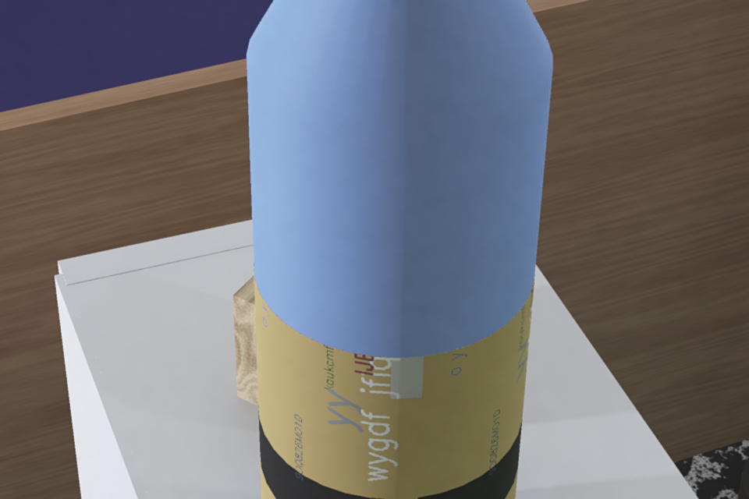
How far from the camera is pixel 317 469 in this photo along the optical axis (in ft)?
1.922

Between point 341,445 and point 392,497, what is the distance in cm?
2.6

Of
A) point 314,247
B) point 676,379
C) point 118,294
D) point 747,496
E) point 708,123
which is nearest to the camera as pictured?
point 314,247

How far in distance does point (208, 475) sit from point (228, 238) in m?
0.149

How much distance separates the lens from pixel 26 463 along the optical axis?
135.1 centimetres

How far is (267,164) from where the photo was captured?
529 mm

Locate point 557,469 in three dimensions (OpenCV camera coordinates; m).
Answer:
(0.072, 0.087, 0.728)

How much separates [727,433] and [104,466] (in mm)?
993

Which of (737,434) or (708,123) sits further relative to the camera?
(737,434)

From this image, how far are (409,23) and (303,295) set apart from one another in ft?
0.311

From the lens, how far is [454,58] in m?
0.497

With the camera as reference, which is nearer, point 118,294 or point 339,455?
point 339,455

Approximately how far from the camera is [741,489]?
1.276 metres

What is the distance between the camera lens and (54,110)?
1192mm

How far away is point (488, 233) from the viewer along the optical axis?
0.529 metres

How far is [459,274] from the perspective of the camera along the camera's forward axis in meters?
0.532

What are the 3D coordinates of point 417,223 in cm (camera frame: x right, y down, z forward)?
(1.2, -0.7, 51.6)

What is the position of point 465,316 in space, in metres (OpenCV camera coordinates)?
(0.027, 0.020, 0.544)

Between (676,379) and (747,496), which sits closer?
(747,496)

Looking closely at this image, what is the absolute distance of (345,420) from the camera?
0.566 metres

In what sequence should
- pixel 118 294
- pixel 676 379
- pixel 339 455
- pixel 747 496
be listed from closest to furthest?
pixel 339 455
pixel 118 294
pixel 747 496
pixel 676 379

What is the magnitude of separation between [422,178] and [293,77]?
45mm
